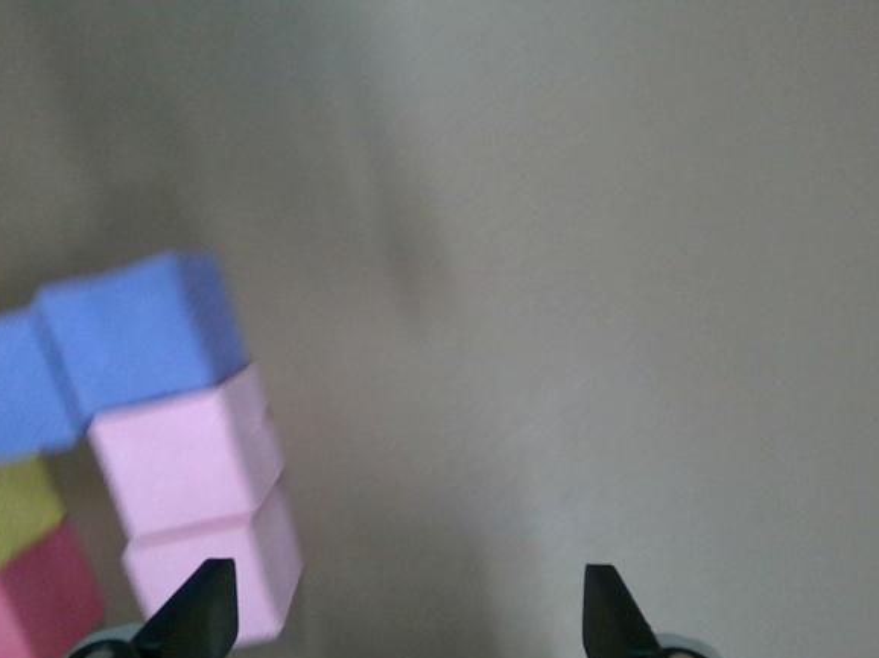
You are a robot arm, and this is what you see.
[request] What sign is the deeper pink cube seen at 34,608's horizontal offset from centre if rightward counts as positive, positive or negative?
(A) negative
(B) positive
[reply] (A) negative
[request] Would someone who claims the yellow cube seen at 9,505 lies right of the image centre be mistaken?
(A) yes
(B) no
[reply] (A) yes
[request] Where should a robot be, left or right of the yellow cube seen at 9,505, to push it away from the side edge of the picture it's nearest?
(A) left
(B) right
[reply] (A) left
[request] With sorted(objs, key=lambda o: -o.x), would the deeper pink cube seen at 34,608 appear after or before a detection at the image's centre column?
(A) before
(B) after
[reply] (B) after
